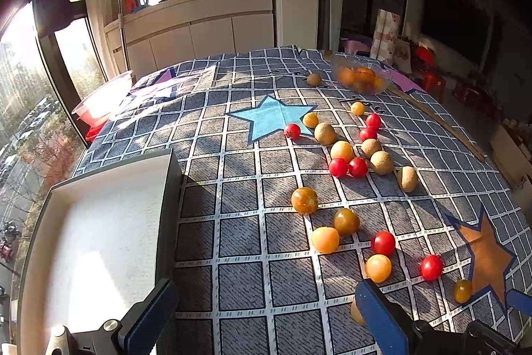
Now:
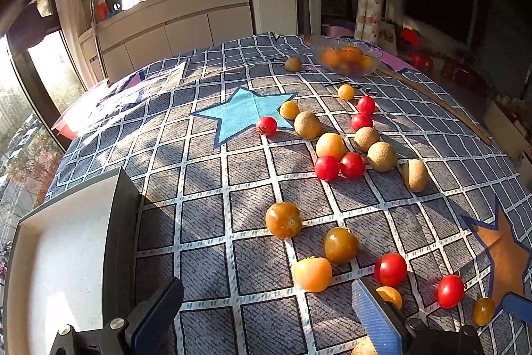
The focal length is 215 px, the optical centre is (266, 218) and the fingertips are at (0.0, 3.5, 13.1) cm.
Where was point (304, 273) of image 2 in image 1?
[318, 237]
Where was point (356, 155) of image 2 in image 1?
[361, 159]
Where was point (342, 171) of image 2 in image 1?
[350, 171]
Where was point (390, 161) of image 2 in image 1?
[387, 166]
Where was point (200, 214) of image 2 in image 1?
[238, 193]
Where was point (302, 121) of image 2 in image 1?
[321, 130]
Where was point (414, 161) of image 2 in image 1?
[406, 168]
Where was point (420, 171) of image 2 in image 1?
[410, 175]
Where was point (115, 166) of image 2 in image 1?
[155, 149]
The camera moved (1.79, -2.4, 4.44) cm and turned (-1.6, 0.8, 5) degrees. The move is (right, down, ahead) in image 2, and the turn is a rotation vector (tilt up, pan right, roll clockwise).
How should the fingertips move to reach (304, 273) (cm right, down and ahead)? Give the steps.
Same point in image 1: (318, 237)
Lens distortion: small
With the camera's turn undone = (318, 237) rotated by (1.6, -0.8, -5) degrees = (316, 226)
Disparity in y = 226 − 273 = -47 px
Pixels from centre = 226 − 218 = 8 px
Depth = (focal length × move down − pixels from centre × move ahead) ÷ disparity = (215 × (-2.4) − 8 × 4.44) ÷ (-47) = (-516 − 35.52) ÷ (-47) = -551.52 ÷ (-47) = 11.7 cm
Right of the camera = (x − centre x) × depth ÷ focal length = (304 − 266) × 11.7 ÷ 215 = 2.1 cm
Down from the camera = (y − centre y) × depth ÷ focal length = (273 − 218) × 11.7 ÷ 215 = 3.0 cm
Offset = (right, down, depth) − fingertips = (2.1, 3.0, 11.7) − (0.0, 3.5, 13.1) = (2.1, -0.5, -1.4) cm
Is that point where the fingertips would close? maybe
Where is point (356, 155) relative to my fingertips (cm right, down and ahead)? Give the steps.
Same point in image 1: (361, 159)
Lens distortion: too large to triangulate
Estimated depth ≈ 15.4 cm
Right of the camera ≈ 7.1 cm
Down from the camera ≈ -4.9 cm
Offset = (right, down, depth) − fingertips = (7.1, -4.9, 15.4) − (0.0, 3.5, 13.1) = (7.1, -8.4, 2.3) cm
Is that point where the fingertips would close? no
